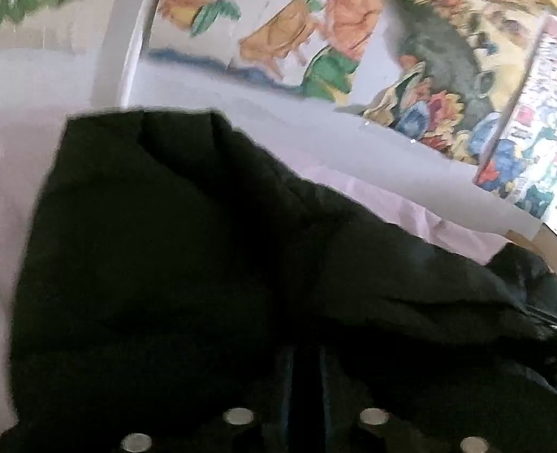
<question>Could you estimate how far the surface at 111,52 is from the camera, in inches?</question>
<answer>13.1</answer>
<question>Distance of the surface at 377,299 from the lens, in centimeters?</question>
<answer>14.0</answer>
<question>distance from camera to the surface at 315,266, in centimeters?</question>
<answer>15.9</answer>
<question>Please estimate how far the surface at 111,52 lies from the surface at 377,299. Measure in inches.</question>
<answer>16.1</answer>
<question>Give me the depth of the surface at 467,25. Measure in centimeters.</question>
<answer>35.7</answer>
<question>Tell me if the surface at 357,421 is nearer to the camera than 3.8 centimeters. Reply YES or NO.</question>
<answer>NO.</answer>
